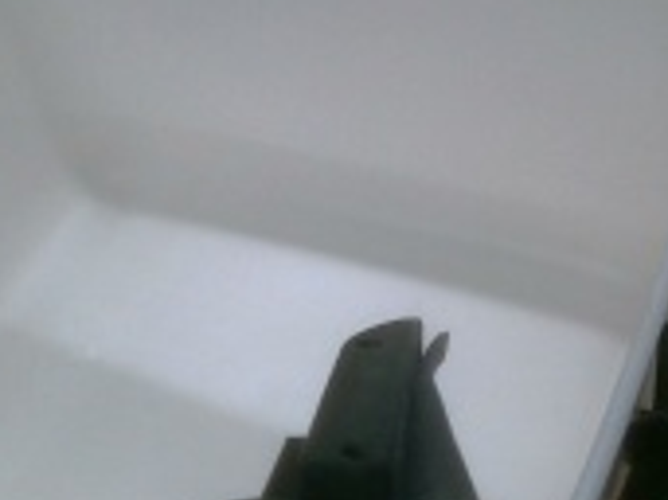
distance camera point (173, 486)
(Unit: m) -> About 0.255 m
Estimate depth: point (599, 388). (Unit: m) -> About 0.240 m
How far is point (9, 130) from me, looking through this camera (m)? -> About 0.315 m
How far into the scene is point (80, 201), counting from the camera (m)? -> About 0.333 m
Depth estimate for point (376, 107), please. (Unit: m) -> About 0.270 m
